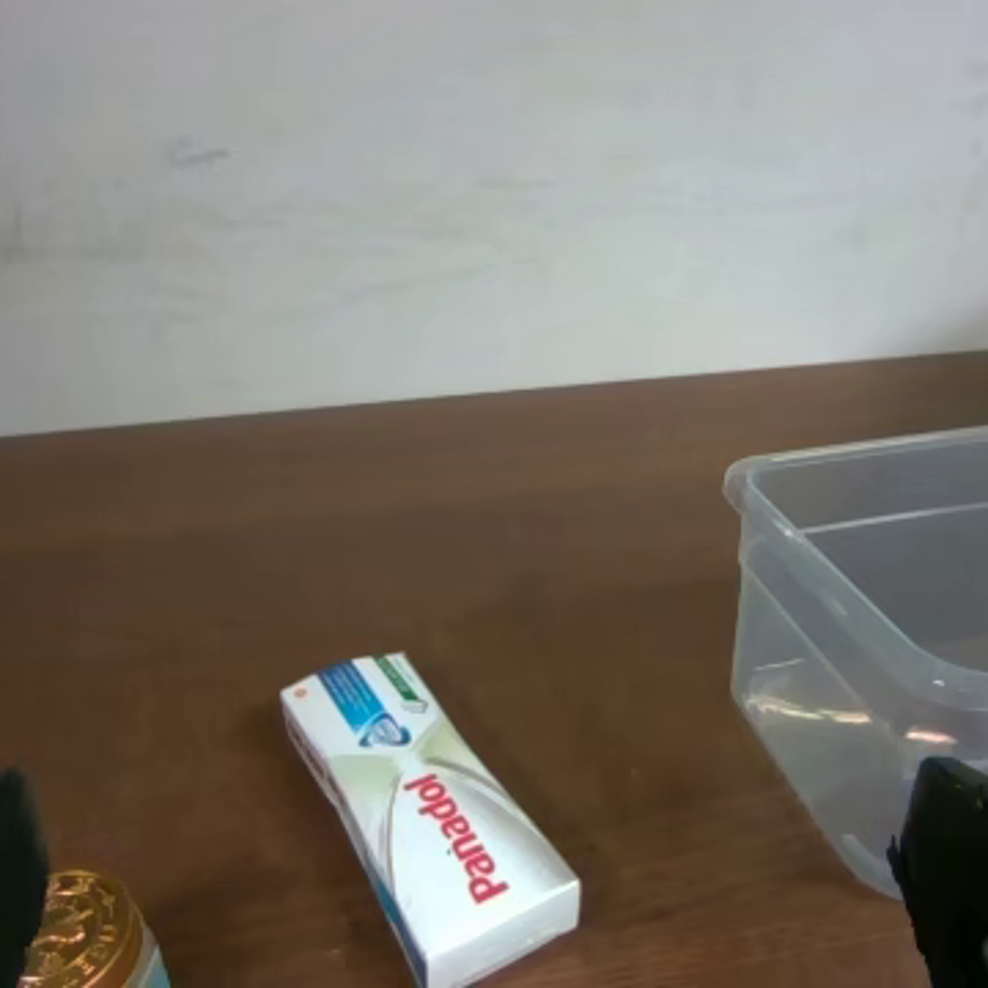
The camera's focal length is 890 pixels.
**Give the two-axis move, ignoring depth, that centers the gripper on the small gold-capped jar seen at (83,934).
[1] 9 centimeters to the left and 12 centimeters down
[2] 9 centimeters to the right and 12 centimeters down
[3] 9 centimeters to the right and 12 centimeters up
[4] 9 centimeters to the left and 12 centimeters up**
[1] 9 centimeters to the left and 12 centimeters down

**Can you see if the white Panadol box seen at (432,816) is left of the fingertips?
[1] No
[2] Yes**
[2] Yes

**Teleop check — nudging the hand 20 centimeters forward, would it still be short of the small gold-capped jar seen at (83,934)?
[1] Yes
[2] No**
[2] No

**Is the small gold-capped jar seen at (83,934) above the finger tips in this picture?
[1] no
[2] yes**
[1] no

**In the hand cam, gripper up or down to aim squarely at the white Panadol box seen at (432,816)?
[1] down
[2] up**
[1] down

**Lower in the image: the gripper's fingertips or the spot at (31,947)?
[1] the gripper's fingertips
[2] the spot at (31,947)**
[2] the spot at (31,947)

